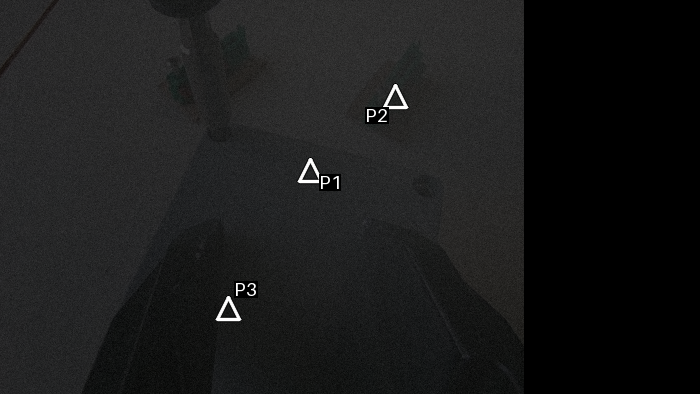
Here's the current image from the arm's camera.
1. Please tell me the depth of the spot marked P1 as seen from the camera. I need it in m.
0.111 meters.
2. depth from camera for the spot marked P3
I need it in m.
0.089 meters.
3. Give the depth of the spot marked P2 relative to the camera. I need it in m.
0.180 meters.
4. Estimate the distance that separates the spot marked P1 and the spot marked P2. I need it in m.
0.092 meters.
